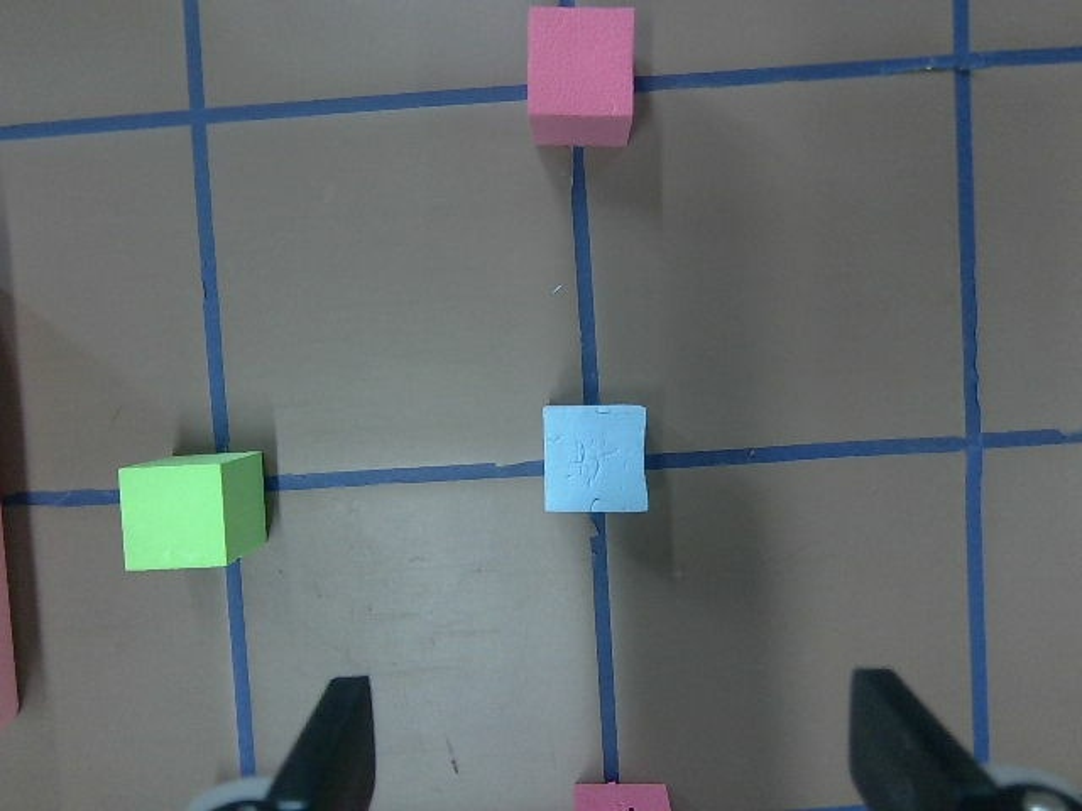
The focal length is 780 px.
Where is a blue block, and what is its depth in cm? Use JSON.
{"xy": [595, 443], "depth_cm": 44.6}
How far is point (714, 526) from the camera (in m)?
0.506
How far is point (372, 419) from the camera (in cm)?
51.0
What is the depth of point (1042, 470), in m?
0.497
